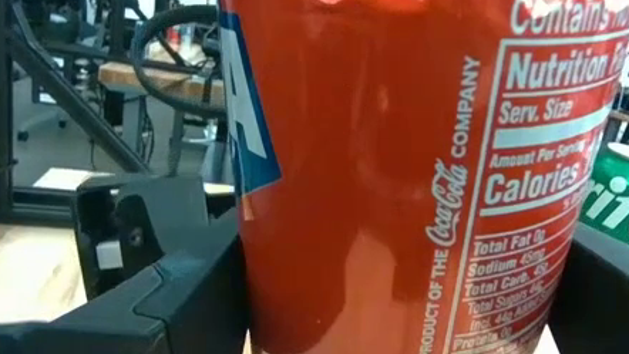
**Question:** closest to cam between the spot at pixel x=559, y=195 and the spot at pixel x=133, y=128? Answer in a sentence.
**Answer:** The spot at pixel x=559, y=195 and the spot at pixel x=133, y=128 differ in depth, and the closer of them is the spot at pixel x=559, y=195.

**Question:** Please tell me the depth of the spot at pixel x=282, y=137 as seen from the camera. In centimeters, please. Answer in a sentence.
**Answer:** Seen from the camera, the spot at pixel x=282, y=137 lies at a depth of 6.6 cm.

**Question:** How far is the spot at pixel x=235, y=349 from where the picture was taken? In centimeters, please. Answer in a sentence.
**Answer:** Judging by eye, the spot at pixel x=235, y=349 is 9.1 cm from the camera.

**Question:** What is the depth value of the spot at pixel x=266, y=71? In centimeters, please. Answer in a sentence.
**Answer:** The distance between the camera and the spot at pixel x=266, y=71 comes out to 6.4 cm.

